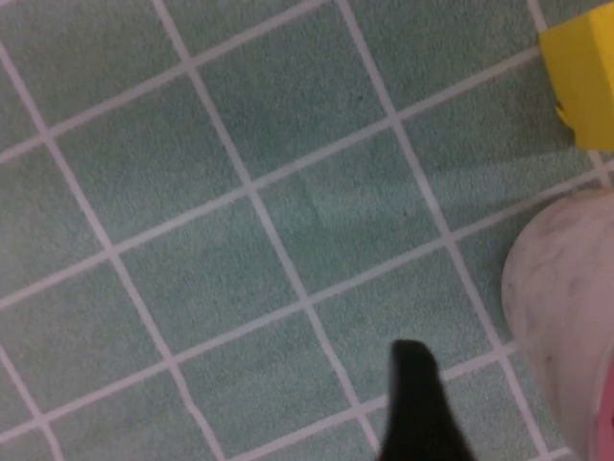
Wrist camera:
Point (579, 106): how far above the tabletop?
Approx. 2 centimeters
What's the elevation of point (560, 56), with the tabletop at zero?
Approx. 2 centimeters
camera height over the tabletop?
Approx. 21 centimeters
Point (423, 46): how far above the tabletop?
Approx. 0 centimeters
